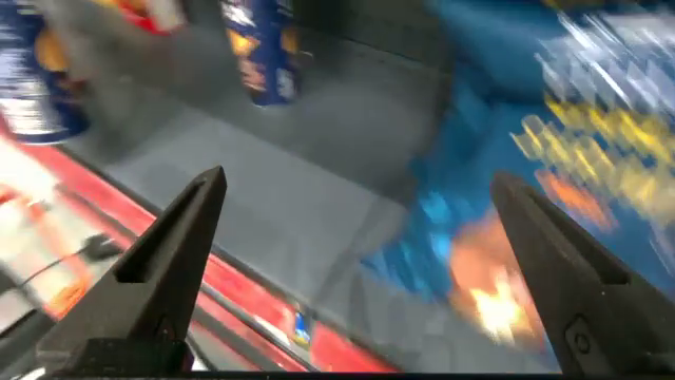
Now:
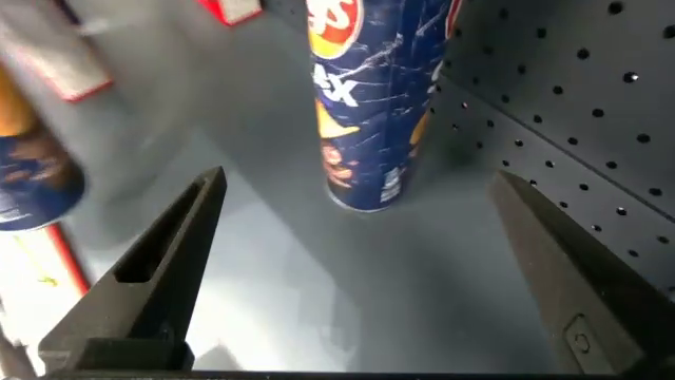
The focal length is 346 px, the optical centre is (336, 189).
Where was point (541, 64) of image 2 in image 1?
out of view
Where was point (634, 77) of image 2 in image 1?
out of view
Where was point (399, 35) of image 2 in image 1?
out of view
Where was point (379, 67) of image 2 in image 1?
out of view
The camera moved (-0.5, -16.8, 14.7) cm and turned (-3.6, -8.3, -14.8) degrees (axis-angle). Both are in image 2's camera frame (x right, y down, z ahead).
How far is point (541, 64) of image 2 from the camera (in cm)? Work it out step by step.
In image 1: out of view, so can't triangulate
Depth ≈ 20.4 cm
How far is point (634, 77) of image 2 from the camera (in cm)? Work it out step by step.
In image 1: out of view, so can't triangulate
Depth ≈ 17.2 cm
